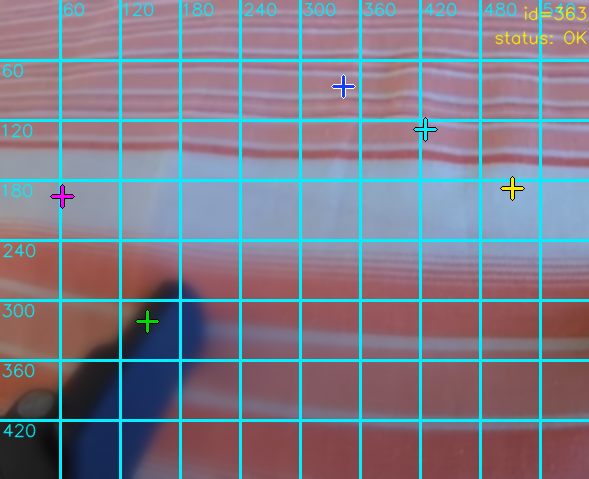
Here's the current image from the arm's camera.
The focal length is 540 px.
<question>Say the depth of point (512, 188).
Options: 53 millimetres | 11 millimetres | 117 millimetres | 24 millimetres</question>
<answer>117 millimetres</answer>
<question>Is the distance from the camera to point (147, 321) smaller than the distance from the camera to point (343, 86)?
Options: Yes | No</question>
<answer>Yes</answer>
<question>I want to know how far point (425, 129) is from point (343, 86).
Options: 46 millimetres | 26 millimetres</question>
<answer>26 millimetres</answer>
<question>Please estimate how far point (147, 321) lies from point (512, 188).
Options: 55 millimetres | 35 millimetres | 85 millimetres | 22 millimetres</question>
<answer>85 millimetres</answer>
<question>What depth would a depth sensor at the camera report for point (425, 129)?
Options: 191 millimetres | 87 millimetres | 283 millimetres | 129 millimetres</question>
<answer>129 millimetres</answer>
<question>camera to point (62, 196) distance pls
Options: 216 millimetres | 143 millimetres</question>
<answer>143 millimetres</answer>
